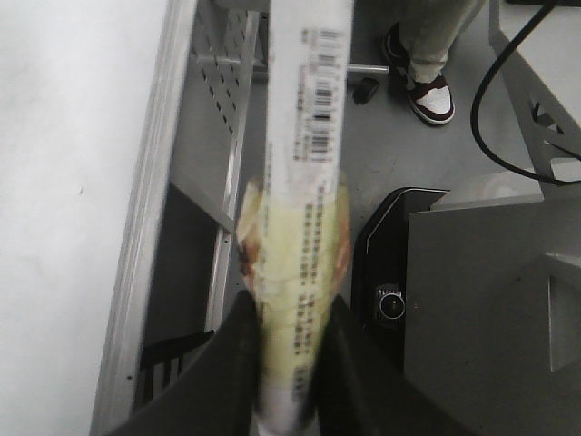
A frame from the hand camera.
Kindly provide the distance between the surface at (391,386) and the surface at (189,421). Give it in inches.
=> Somewhere around 1.3 inches.
Kindly provide the distance between the surface at (484,381) and the surface at (544,49). Give it in inches.
=> Somewhere around 16.3 inches.
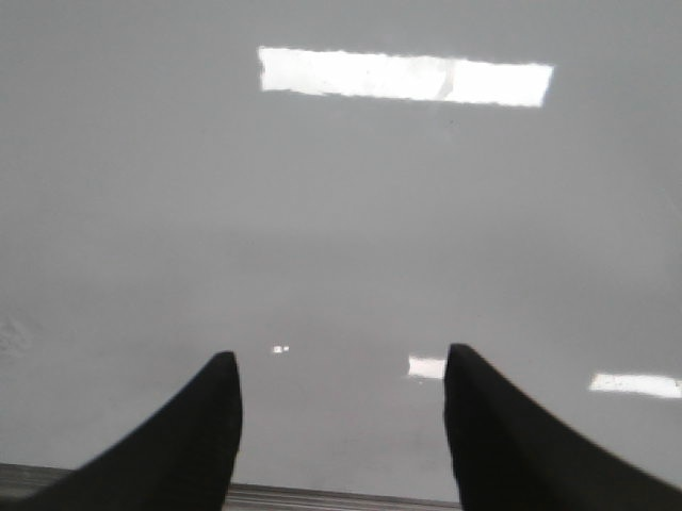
Kindly provide the distance between the surface at (87,71) and the surface at (336,362). Give it in inches.
=> Somewhere around 9.2 inches.
Kindly provide the distance between the surface at (331,409) and the surface at (217,462). Give it in inches.
=> Somewhere around 8.5 inches.
